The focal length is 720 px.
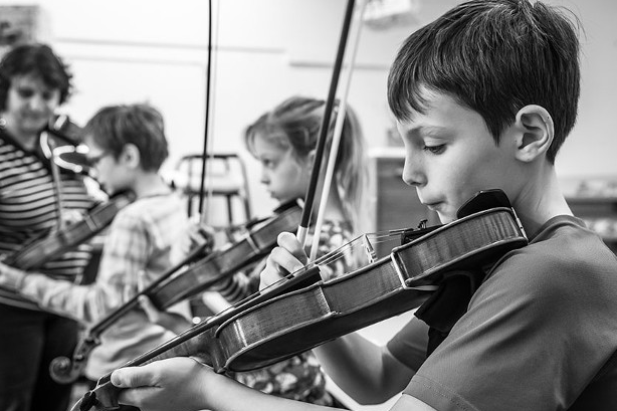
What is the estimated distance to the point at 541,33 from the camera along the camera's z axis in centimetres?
74

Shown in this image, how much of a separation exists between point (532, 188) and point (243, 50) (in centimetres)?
474

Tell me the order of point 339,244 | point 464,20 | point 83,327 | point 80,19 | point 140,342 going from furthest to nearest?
point 80,19, point 83,327, point 140,342, point 339,244, point 464,20

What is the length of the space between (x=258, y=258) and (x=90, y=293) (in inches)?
22.6

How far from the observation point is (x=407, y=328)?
97 centimetres

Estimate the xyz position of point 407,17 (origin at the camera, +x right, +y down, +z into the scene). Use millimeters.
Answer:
(556, -1056, 4018)

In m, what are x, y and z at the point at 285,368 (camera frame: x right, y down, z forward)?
(-0.04, 0.32, 1.40)

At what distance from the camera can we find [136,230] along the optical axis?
5.66ft

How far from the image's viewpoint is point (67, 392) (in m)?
2.23

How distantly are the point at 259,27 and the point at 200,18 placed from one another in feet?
1.47

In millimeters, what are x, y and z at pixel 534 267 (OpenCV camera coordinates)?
(204, 56, 650)

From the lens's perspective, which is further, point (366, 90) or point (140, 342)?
point (366, 90)

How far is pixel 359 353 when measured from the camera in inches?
37.8

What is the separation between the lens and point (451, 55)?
29.0 inches

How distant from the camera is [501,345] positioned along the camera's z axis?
0.63 m

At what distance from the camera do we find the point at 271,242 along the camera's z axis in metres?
1.37

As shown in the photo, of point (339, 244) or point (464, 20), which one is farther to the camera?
point (339, 244)

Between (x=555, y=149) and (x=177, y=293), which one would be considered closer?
(x=555, y=149)

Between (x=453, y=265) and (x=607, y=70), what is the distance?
515cm

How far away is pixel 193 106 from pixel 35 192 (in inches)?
117

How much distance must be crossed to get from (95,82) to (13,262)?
3042 mm

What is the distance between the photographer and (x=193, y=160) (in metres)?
5.00

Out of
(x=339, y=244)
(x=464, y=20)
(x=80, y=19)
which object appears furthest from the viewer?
(x=80, y=19)
